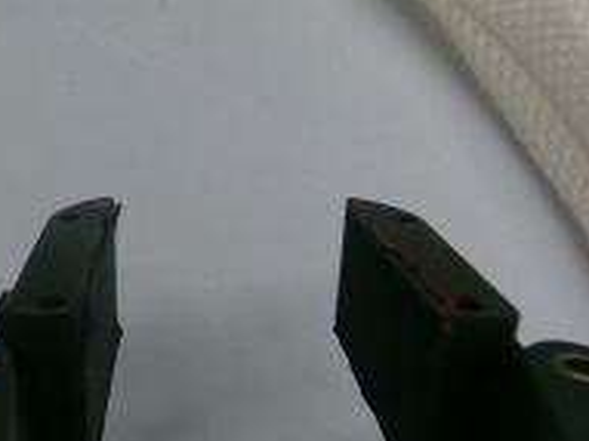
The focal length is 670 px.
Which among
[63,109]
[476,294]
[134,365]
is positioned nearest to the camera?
[476,294]

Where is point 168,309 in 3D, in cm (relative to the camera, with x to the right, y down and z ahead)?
(-2.7, 1.9, 14.0)

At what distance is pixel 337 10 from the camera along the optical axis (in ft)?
0.74

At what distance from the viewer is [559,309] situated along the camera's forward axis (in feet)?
0.54

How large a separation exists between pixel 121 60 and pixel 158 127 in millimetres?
29

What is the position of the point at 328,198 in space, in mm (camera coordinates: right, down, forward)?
(7, -5, 170)

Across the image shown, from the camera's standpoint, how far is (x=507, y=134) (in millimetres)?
200

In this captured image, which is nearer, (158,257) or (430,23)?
(158,257)

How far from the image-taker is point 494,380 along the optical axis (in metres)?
0.08

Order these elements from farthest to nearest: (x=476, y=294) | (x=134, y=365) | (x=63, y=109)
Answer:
(x=63, y=109), (x=134, y=365), (x=476, y=294)

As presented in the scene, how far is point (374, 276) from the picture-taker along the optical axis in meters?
0.09

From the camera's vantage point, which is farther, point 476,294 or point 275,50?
point 275,50

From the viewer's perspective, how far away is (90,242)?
3.44 inches

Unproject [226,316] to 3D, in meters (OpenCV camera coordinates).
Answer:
(-0.015, 0.020, 0.142)

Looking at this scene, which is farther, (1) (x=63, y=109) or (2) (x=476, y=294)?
(1) (x=63, y=109)

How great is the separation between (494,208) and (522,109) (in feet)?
0.12

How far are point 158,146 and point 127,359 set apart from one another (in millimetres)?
61

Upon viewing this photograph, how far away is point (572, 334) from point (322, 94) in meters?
0.09

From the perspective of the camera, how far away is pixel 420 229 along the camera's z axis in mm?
98

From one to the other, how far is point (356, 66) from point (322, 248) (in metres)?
0.07

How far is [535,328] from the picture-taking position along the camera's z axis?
0.16 meters

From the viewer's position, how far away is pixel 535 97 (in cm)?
20.0

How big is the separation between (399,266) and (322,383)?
0.06 m
